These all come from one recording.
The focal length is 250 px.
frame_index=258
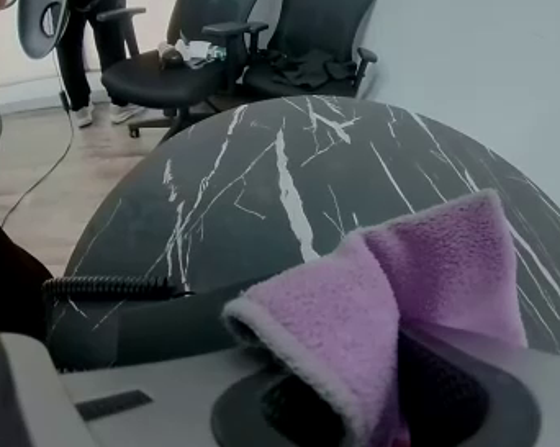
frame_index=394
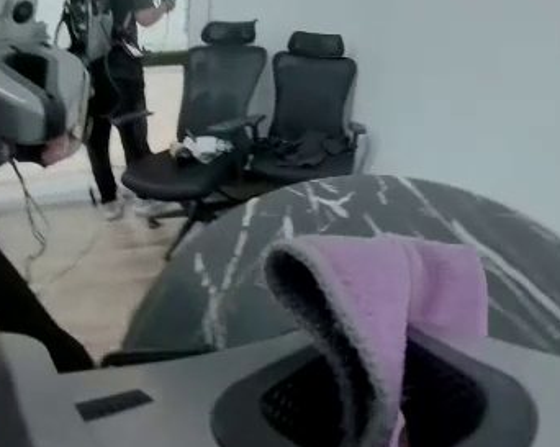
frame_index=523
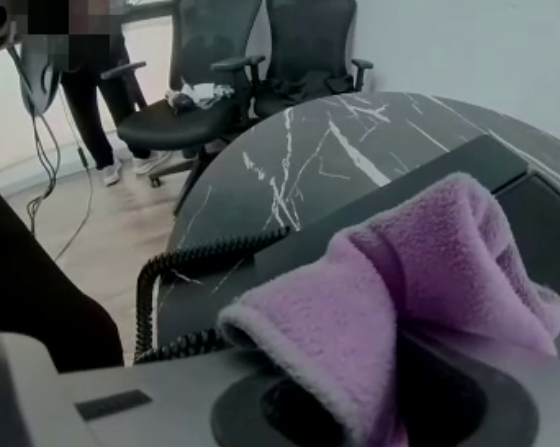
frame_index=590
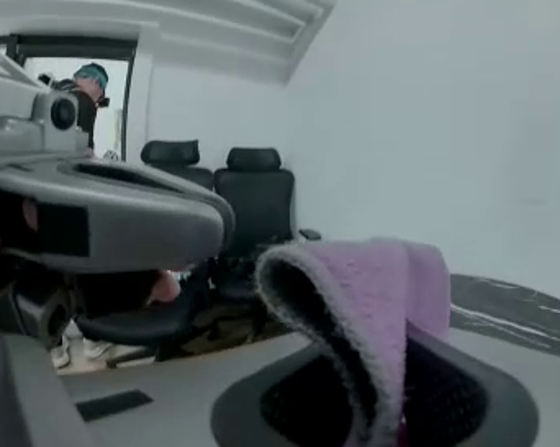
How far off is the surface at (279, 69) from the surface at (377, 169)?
44.7 in.
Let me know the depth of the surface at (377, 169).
40.1 in.
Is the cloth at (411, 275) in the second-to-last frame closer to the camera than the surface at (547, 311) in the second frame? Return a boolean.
True
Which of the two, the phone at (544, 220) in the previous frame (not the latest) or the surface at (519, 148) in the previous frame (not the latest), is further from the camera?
The surface at (519, 148) in the previous frame (not the latest).
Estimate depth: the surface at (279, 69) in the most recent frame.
63.8 in.
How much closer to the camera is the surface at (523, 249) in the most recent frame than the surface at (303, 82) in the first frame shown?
17.9 in.
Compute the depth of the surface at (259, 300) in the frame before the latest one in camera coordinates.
3.2 in.
